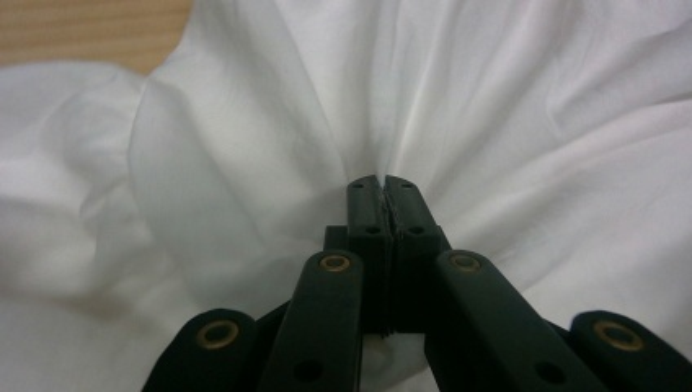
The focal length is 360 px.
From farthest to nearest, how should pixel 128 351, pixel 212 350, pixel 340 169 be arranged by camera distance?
pixel 340 169 → pixel 128 351 → pixel 212 350

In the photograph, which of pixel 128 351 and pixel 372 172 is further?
pixel 372 172

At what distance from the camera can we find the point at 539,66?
0.145m

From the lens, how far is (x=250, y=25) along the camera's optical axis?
12.3 cm

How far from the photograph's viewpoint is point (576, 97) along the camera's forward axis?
0.140m

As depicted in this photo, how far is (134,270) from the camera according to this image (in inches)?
3.67

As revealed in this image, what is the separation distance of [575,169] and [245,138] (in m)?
0.113

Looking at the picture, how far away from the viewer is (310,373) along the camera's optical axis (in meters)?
0.050

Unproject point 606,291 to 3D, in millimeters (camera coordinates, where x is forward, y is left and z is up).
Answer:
(105, -78, -28)

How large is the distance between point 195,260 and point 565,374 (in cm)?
8.5

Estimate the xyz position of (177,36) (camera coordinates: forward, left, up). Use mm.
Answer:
(131, 63, 60)

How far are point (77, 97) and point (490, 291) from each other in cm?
13.0

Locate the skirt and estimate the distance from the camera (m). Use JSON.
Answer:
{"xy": [245, 123], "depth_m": 0.115}

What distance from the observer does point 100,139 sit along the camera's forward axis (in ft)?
0.345

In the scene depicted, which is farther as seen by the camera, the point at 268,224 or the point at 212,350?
the point at 268,224

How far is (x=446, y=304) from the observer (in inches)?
2.67

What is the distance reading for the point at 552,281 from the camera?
106 mm

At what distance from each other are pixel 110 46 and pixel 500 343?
0.162 meters
